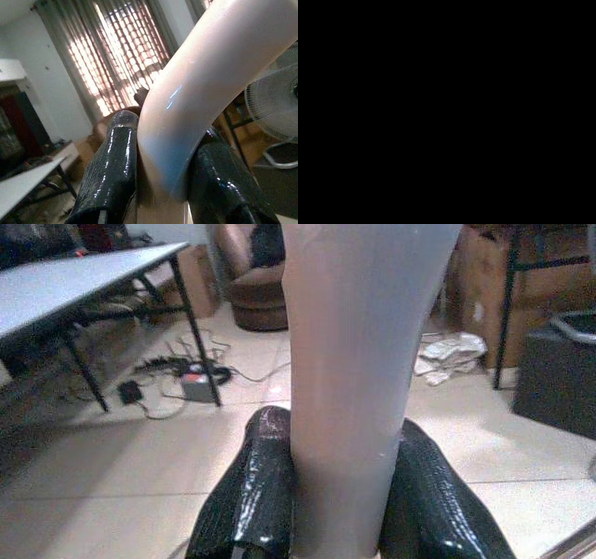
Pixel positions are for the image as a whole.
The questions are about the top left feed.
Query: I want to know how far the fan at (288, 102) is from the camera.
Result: 92.3 centimetres
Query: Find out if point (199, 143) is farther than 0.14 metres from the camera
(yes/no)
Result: no
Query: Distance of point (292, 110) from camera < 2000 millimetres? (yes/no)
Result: yes
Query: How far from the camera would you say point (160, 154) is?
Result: 6.6 centimetres
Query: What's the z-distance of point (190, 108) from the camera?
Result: 6.2 centimetres
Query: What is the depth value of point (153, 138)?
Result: 6.6 centimetres
